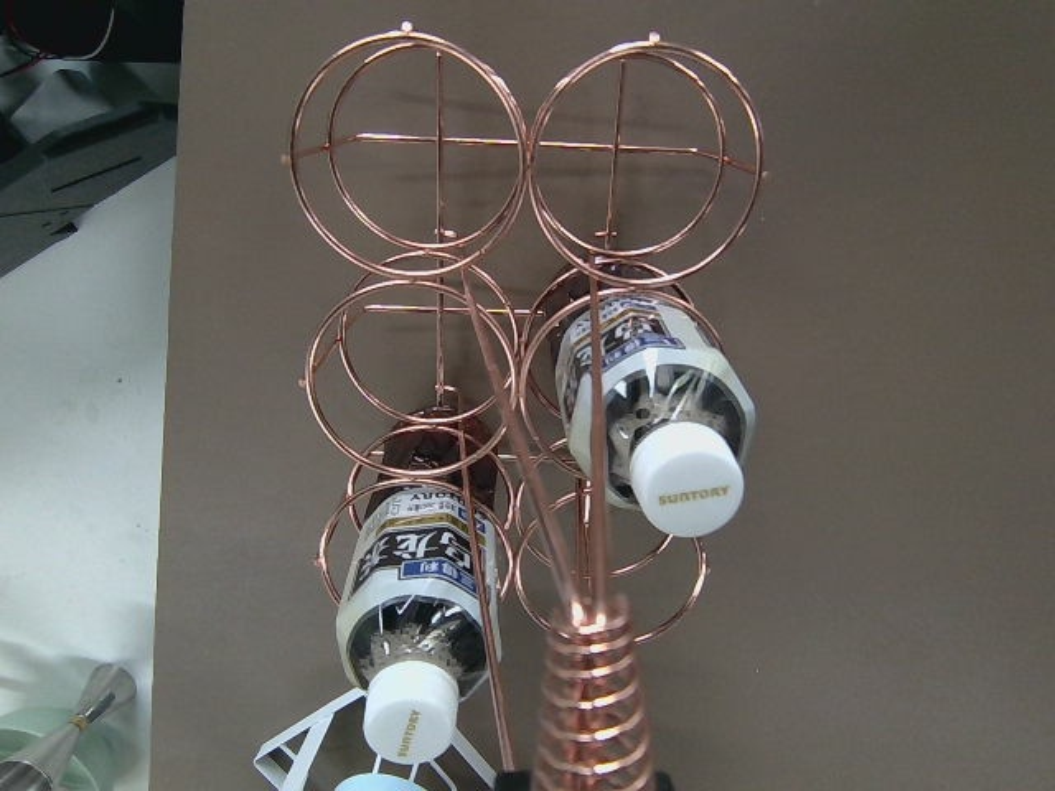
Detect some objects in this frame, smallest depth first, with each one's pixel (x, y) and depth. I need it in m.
plastic bottle: [643, 358]; 0.265 m
plastic bottle: [409, 633]; 0.272 m
black plastic part: [48, 183]; 0.400 m
copper wire bottle rack: [483, 323]; 0.424 m
metal jigger: [42, 765]; 0.527 m
light green container: [93, 763]; 0.611 m

